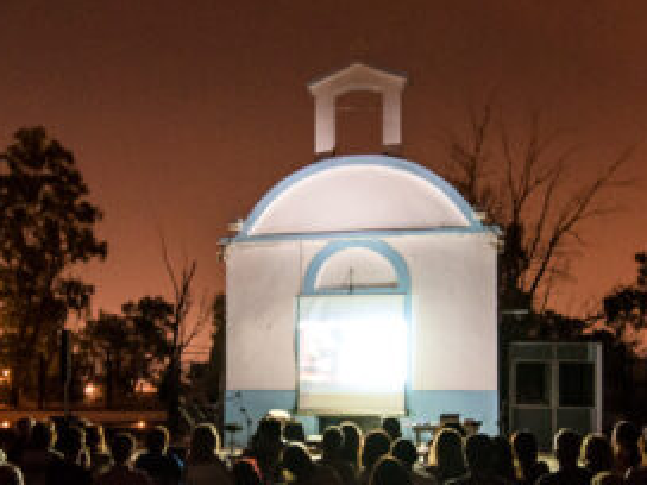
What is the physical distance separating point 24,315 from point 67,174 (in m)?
4.15

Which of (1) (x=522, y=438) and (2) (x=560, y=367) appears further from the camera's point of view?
(2) (x=560, y=367)

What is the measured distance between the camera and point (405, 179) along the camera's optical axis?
15.0 meters

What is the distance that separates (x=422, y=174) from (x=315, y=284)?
2.50m

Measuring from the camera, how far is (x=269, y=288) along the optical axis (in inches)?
599

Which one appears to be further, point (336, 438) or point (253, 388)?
point (253, 388)

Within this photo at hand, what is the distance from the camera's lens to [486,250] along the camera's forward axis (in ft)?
47.7

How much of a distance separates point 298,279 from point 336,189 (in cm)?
163

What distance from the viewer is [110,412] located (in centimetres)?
2156

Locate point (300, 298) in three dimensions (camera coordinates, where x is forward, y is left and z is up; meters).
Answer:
(14.98, 0.37, -0.93)

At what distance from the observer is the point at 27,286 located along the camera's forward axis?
2506 cm

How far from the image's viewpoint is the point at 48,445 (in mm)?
7739

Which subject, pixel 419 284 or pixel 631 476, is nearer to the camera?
pixel 631 476

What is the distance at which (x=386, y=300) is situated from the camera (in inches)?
580

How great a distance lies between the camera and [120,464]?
612 centimetres

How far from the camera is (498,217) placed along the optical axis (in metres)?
24.9

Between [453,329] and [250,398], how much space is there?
3.53 metres

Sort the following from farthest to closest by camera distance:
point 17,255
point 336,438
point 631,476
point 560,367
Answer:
point 17,255 → point 560,367 → point 336,438 → point 631,476

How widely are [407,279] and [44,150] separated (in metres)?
14.5

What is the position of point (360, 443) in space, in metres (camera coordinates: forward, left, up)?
(8.03, -0.33, -1.78)

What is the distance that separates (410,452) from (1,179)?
20.1 m

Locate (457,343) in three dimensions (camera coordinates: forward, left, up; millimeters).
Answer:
(14426, -2128, -1607)

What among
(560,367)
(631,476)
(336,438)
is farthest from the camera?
(560,367)
